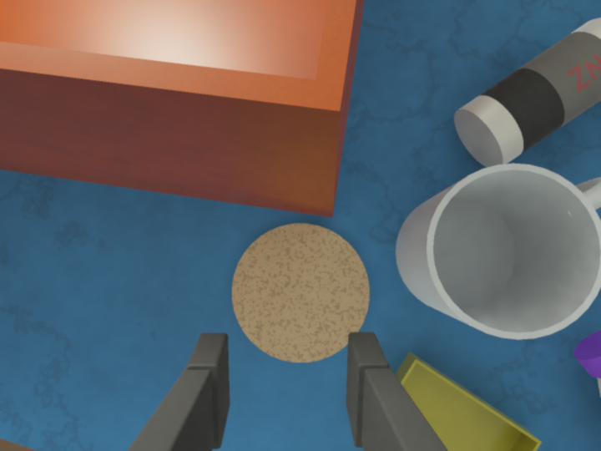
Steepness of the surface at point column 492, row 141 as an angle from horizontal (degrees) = 89
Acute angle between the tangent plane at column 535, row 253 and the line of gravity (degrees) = 0
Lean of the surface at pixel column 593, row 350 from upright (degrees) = 0
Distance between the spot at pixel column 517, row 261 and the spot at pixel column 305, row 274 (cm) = 14.0
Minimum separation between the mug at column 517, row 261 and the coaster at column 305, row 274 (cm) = 2.2
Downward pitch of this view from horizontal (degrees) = 84
